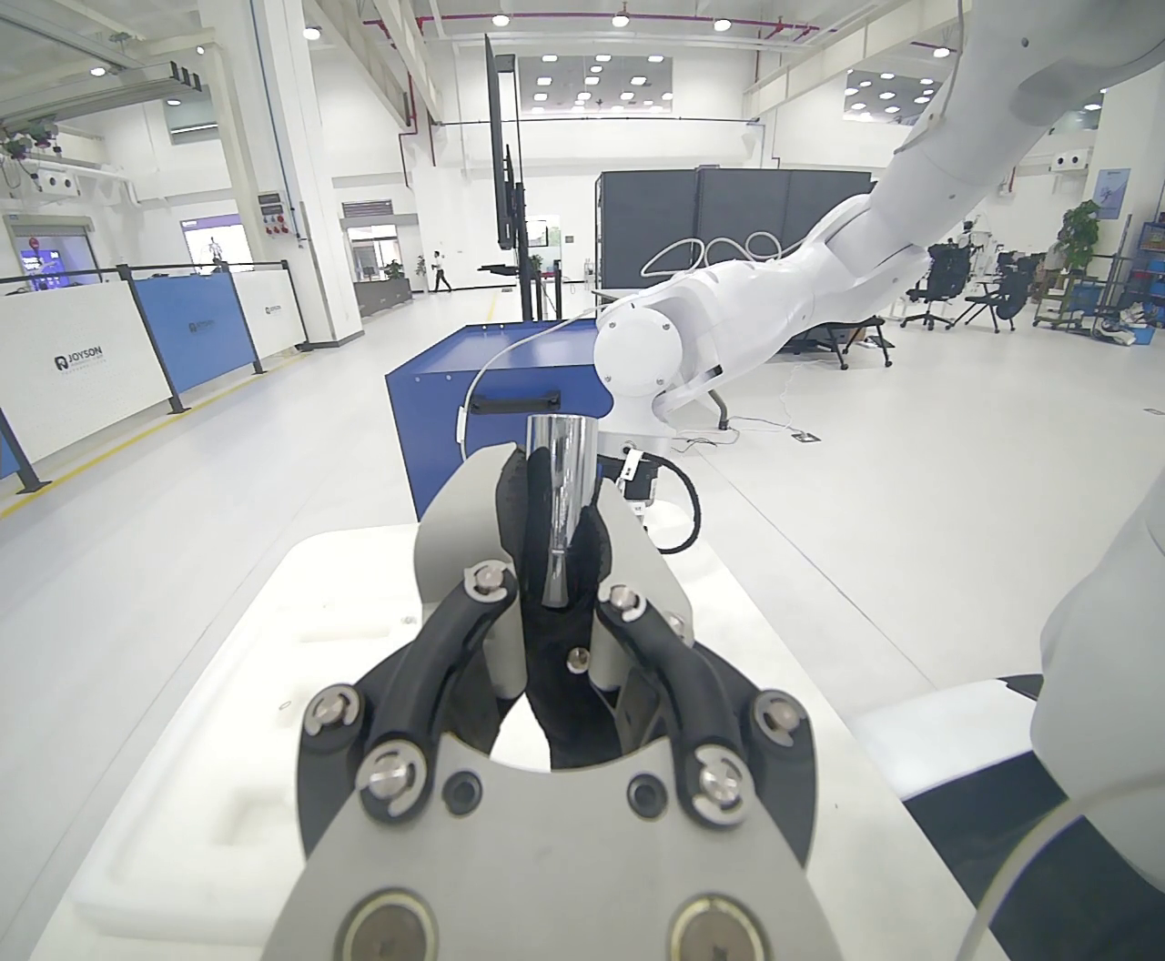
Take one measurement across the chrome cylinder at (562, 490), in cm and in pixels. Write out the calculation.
True span ≈ 4.9 cm
Opposite edges: (561, 414), (565, 605)
Span in the image = √((565 - 561)² + (605 - 414)²) = 191 px
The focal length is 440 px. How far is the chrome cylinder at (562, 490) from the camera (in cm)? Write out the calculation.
Depth = focal length · true span / span in the image = 440 · 4.9 / 191 = 11.3 cm
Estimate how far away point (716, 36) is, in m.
4.986
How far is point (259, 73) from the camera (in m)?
3.896
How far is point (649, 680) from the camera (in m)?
0.076
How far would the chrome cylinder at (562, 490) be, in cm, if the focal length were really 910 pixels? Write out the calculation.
Depth = focal length · true span / span in the image = 910 · 4.9 / 191 = 23.3 cm
